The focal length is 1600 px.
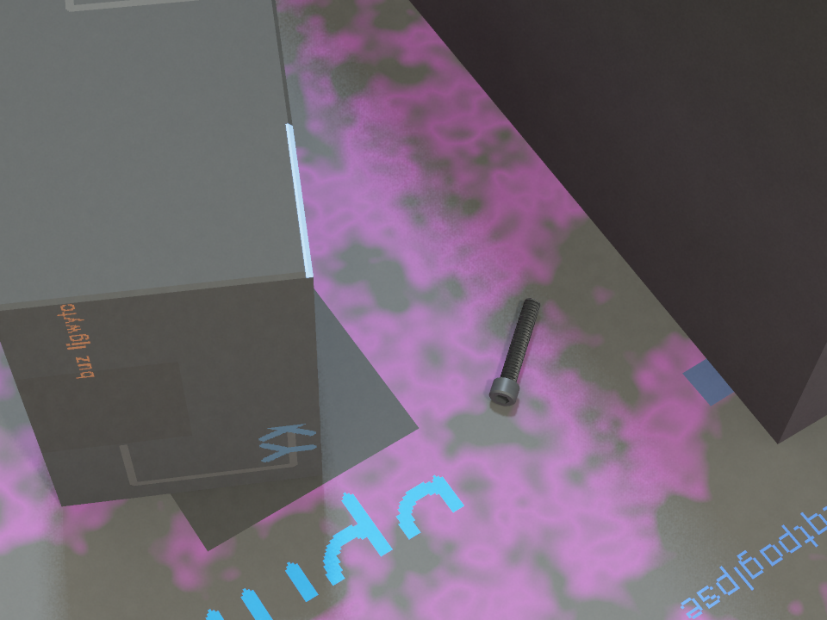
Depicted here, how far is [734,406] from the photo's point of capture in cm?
35.8

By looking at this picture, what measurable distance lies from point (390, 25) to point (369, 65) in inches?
0.58

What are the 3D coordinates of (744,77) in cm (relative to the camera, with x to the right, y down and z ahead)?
(6.2, -4.4, 29.9)

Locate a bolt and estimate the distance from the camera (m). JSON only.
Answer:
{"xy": [515, 356], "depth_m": 0.357}

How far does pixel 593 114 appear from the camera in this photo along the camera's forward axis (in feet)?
1.175

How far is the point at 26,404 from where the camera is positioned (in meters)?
0.301

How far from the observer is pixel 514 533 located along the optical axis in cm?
34.0

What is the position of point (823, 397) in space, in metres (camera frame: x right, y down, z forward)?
(0.089, 0.019, 0.345)

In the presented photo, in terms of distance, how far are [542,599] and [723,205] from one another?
0.090m

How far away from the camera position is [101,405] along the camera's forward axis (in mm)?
305

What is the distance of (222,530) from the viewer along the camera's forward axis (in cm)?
33.8

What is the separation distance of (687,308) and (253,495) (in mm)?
106

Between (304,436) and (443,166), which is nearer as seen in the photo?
(304,436)

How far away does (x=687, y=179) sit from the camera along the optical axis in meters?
0.335

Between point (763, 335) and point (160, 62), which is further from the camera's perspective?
point (763, 335)

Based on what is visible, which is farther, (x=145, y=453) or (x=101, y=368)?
(x=145, y=453)

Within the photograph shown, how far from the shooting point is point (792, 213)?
0.306 metres
